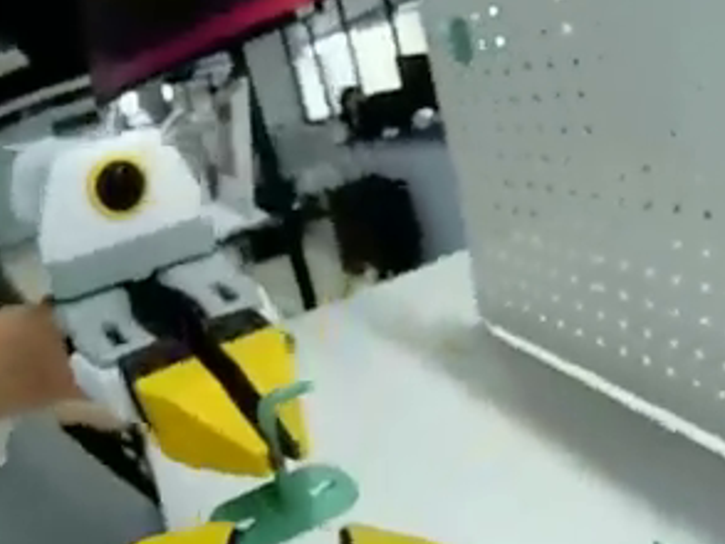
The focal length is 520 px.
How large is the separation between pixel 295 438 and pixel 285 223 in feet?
2.94

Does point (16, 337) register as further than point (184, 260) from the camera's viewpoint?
Yes

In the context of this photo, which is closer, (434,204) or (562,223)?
(562,223)

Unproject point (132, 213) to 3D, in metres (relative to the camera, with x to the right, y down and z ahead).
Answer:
(-0.094, -0.025, 0.201)

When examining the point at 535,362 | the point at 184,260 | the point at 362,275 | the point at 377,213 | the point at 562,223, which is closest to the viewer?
the point at 184,260

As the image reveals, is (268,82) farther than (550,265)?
Yes

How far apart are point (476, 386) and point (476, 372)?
0.03m

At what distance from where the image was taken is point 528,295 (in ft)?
1.62

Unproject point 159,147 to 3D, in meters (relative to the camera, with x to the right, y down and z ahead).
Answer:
(-0.083, -0.053, 0.203)

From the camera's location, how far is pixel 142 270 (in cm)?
21.1

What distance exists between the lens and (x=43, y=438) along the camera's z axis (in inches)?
12.84

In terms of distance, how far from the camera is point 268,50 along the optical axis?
5218 millimetres

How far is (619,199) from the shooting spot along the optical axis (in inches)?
14.01

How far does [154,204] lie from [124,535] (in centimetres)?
27.1

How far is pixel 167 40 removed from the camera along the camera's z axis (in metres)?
0.82

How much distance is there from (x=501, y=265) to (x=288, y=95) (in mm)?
5167

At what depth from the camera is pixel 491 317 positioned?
1.861ft

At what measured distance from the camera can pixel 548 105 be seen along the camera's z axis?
387mm

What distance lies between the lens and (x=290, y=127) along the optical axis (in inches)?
210.23

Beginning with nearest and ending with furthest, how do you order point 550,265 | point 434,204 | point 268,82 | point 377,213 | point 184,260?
1. point 184,260
2. point 550,265
3. point 434,204
4. point 377,213
5. point 268,82

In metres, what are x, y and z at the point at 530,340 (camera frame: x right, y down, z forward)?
(0.172, 0.067, 0.511)

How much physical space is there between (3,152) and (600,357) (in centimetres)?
615.2
